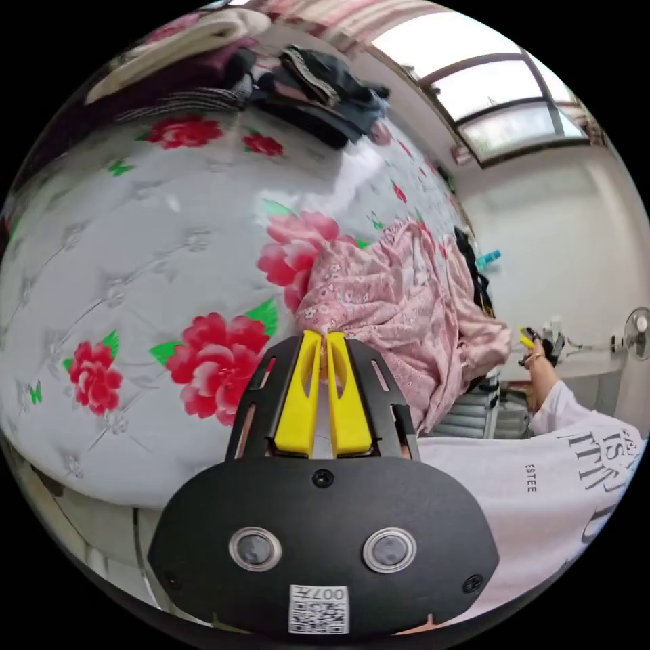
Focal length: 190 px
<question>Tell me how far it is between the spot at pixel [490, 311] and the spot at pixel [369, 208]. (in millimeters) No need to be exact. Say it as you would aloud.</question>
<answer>nine hundred ninety-eight millimetres</answer>
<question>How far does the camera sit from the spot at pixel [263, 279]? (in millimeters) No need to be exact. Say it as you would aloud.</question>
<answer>two hundred fifty millimetres</answer>
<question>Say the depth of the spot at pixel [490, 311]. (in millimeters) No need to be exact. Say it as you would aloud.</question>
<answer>eight hundred eighty-six millimetres</answer>
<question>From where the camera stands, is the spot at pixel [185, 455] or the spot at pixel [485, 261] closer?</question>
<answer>the spot at pixel [185, 455]</answer>
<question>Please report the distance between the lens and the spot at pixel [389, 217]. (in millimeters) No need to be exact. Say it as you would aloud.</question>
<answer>four hundred eighty millimetres</answer>
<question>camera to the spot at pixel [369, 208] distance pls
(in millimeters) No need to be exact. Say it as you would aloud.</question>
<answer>four hundred twenty-five millimetres</answer>
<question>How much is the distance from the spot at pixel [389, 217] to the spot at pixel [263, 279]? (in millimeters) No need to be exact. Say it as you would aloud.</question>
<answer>four hundred thirty-nine millimetres</answer>
